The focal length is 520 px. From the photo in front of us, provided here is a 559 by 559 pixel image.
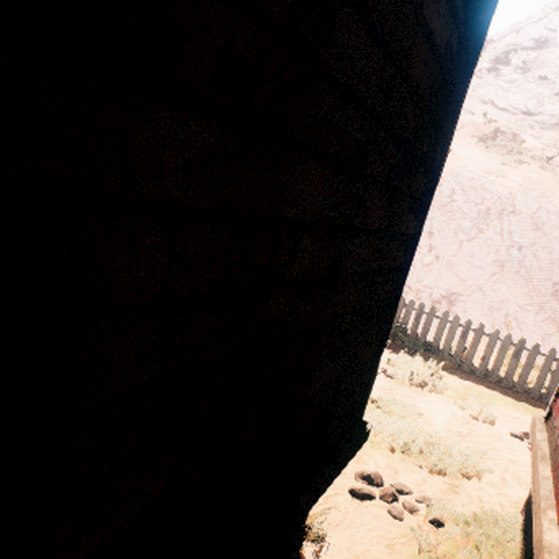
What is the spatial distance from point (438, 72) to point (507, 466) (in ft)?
17.5

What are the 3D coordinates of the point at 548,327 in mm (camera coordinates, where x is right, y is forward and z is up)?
(6475, 12367, -1210)

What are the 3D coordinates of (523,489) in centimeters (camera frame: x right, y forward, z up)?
(287, 587, -246)

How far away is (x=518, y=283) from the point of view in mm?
13285

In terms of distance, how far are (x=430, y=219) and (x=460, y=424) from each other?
8516 millimetres

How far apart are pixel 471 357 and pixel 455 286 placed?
302cm

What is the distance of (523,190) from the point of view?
16.3 metres

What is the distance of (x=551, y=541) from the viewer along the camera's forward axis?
2948mm

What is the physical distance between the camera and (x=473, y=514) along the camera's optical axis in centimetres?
473

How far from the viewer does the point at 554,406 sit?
4952 mm

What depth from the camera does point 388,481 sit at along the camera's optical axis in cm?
528

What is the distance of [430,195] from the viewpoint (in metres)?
3.47

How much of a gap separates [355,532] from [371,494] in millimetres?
585

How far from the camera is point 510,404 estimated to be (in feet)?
29.3

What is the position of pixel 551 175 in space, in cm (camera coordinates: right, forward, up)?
(1007, 1949, 368)

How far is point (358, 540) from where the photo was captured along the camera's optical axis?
417cm

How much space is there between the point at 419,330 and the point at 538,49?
32687 mm
